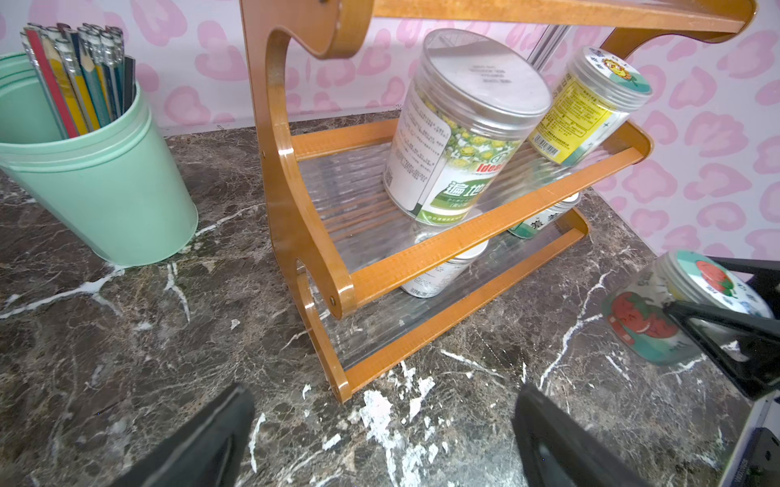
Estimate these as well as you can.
The green-label jar near (x=477, y=98) sits on which side of the fingers, left or right?
right

The white-lidded jar near (x=602, y=90) sits on which side of the fingers, left or right?
right

How far in the gripper's pointing direction does the green-label jar near (x=477, y=98) lie beyond the fingertips? Use cm. No need to be exact.
10cm

Tell me the distance from the viewpoint to the white-lidded jar near (x=602, y=90). Use cm. No need to be exact.
26cm

